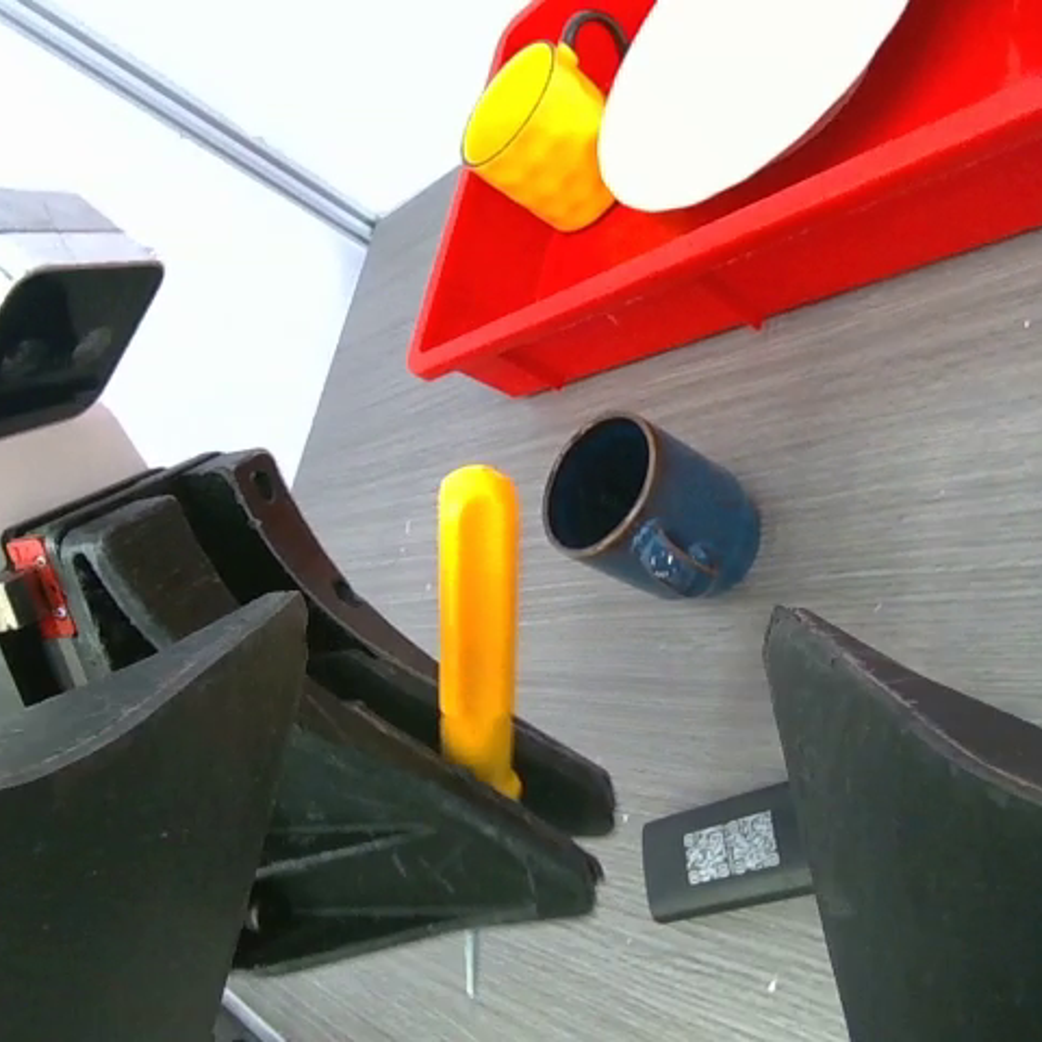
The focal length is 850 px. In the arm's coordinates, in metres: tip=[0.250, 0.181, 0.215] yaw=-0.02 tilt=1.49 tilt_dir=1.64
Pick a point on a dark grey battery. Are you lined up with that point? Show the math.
Dark grey battery: at (726, 856)
Going straight down, the gripper lands at: (1023, 815)
Gap right in the image ≈ -0.101 m
Gap up in the image ≈ 0.002 m
Image right, in the arm's axes = (cos(yaw), sin(yaw)) = (cos(-0.02), sin(-0.02)) = (1.000, -0.020)
Image up, in the arm's axes = (-sin(yaw), cos(yaw)) = (0.020, 1.000)
Move = gap right × image right + gap up × image up = -0.101 × (1.000, -0.020) + 0.002 × (0.020, 1.000) = (-0.101, 0.004) m
New position = tip + move = (0.250, 0.181) + (-0.101, 0.004) = (0.149, 0.185) m
Distance to move = √((-0.101)² + 0.004²) = 0.101 m
Lined up (within 0.02 m)? 0.101 ≥ 0.02, so no
